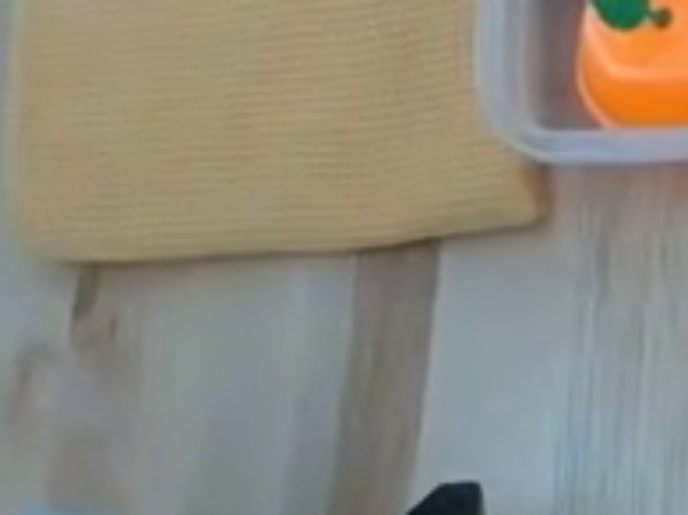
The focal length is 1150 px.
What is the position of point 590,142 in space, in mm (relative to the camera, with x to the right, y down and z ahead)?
(65, -30, 295)

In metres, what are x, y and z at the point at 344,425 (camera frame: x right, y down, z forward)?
(0.001, 0.052, 0.359)

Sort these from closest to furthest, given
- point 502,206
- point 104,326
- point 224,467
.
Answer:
point 502,206, point 224,467, point 104,326

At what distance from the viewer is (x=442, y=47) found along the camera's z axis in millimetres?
351

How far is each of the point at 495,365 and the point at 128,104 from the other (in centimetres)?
14.8

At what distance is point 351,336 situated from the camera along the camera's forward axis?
36.5 cm

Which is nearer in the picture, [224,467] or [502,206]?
[502,206]

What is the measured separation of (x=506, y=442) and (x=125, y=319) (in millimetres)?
141

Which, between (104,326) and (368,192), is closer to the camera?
(368,192)

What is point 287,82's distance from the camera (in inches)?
14.66

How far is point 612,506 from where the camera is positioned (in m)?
0.318

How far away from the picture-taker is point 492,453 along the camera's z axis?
337 mm

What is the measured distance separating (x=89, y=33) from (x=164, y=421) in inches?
5.11

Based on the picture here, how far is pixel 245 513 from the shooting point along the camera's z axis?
365mm

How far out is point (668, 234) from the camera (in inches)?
13.03

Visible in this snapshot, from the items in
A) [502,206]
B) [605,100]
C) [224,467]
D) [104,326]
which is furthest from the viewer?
[104,326]

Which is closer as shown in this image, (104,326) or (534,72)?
(534,72)

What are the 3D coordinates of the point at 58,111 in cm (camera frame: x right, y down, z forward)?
(-9.1, -4.7, 39.6)

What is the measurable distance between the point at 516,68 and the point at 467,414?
10.4cm

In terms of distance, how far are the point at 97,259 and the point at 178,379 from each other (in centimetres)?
4.9

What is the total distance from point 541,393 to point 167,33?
0.555ft

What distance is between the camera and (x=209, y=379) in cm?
38.2

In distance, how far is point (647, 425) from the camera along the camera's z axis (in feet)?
1.049
